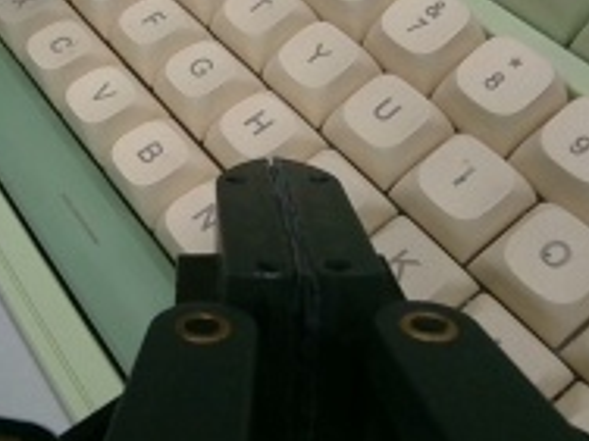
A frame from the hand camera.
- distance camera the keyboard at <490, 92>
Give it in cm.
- 12.5 centimeters
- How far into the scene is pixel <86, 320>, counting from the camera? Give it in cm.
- 12.1 centimeters
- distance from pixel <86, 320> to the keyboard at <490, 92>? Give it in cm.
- 8.3 centimeters
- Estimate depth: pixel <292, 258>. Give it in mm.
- 79 millimeters
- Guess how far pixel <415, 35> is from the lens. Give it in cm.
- 13.2 centimeters
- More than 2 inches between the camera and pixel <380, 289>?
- yes
